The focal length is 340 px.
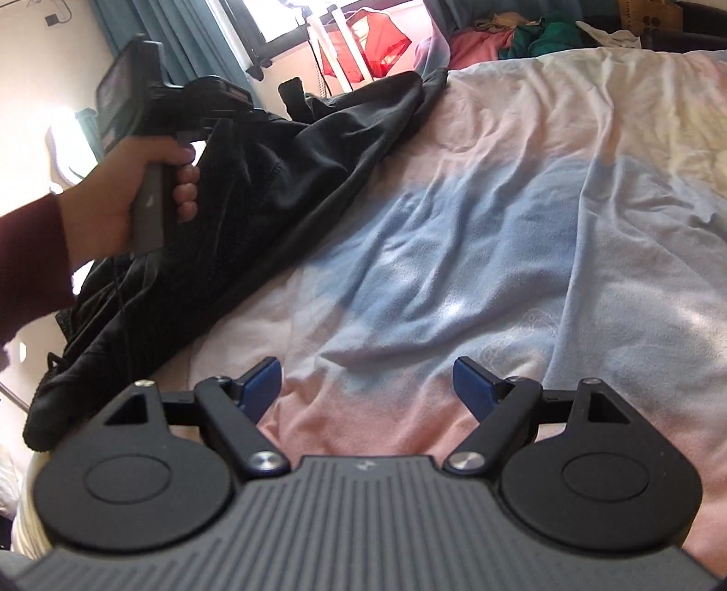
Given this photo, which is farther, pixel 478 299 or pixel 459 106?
pixel 459 106

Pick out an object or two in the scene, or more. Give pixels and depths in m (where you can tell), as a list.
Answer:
- dark red sleeve (25, 267)
- dark garment (279, 179): 0.350 m

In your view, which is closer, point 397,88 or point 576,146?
point 576,146

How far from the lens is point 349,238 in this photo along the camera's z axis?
0.319m

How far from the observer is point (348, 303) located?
252 mm

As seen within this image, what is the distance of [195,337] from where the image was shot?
0.308 m

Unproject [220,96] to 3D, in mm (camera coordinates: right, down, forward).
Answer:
(-121, -165, 235)

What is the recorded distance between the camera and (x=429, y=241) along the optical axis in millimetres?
266

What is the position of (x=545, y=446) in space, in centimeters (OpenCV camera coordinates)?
(3.6, 3.0, 5.7)

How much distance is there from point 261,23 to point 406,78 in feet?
5.396

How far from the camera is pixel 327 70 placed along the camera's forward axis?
109.9cm

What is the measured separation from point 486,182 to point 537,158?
2.84 inches

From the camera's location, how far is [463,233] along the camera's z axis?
260mm

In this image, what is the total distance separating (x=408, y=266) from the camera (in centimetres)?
25.3

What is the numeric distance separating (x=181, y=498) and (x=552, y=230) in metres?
0.272

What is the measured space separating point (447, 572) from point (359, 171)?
15.08 inches

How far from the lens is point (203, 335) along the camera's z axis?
1.002 feet
